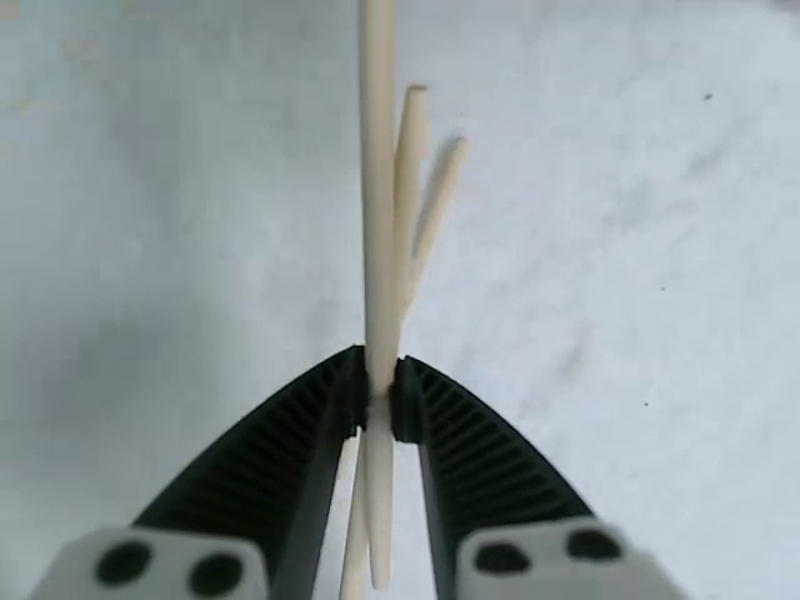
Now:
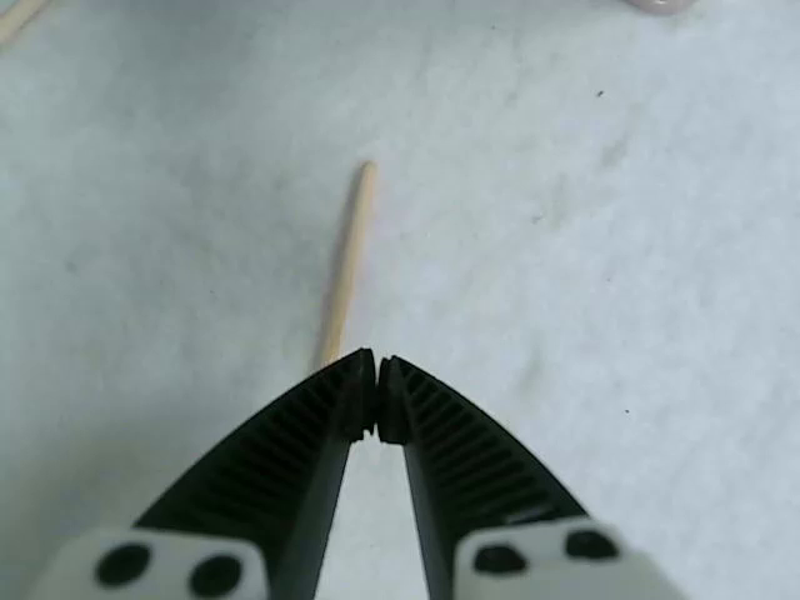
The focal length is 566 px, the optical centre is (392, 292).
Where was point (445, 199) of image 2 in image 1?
[527, 187]
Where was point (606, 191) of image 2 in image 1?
[685, 202]
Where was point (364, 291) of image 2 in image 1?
[434, 266]
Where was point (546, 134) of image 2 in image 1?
[642, 134]
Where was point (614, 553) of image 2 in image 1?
on the gripper
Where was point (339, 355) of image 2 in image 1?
[402, 320]
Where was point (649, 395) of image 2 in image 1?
[670, 392]
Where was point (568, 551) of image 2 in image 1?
on the gripper
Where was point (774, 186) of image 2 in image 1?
out of view
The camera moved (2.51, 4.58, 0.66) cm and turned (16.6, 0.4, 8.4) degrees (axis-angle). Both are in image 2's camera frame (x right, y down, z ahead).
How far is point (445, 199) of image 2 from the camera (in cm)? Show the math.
Match in image 1: (527, 187)
Lens distortion: small
Corrected for the turn = (527, 187) rotated by (-16.6, -0.4, -8.4) degrees = (516, 334)
Disparity in y = 334 - 199 = 135 px
Pixels from centre = 334 - 292 = 42 px
Depth = (focal length * move down - pixels from centre * move ahead) / disparity = (566 * 4.58 - 42 * 0.66) / 135 = (2592.28 - 27.72) / 135 = 2564.56 / 135 = 19.0 cm
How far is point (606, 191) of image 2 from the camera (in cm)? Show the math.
Match in image 1: (685, 202)
Lens distortion: small
Corrected for the turn = (685, 202) rotated by (-16.6, -0.4, -8.4) degrees = (672, 326)
Disparity in y = 326 - 191 = 135 px
Pixels from centre = 326 - 292 = 34 px
Depth = (focal length * move down - pixels from centre * move ahead) / disparity = (566 * 4.58 - 34 * 0.66) / 135 = (2592.28 - 22.44) / 135 = 2569.84 / 135 = 19.0 cm
